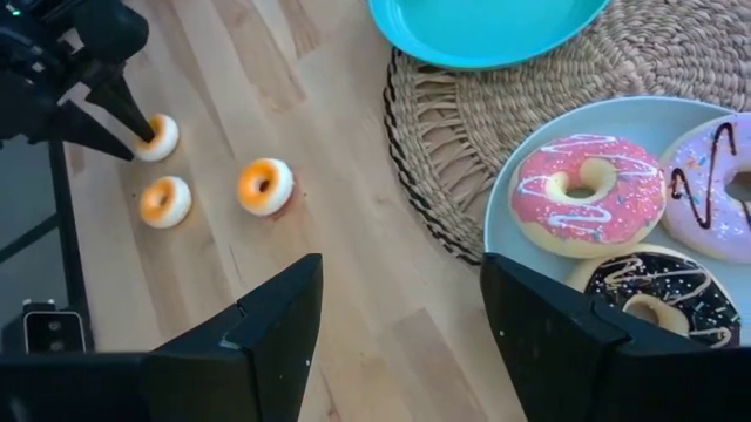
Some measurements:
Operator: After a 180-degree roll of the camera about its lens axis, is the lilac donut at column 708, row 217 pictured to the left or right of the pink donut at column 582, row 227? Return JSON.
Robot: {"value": "left"}
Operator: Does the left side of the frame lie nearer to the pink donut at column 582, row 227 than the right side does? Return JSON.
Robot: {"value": "no"}
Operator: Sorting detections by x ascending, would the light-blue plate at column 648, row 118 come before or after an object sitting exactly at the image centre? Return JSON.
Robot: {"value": "after"}
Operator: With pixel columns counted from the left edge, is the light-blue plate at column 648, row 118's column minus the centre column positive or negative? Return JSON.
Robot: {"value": "positive"}
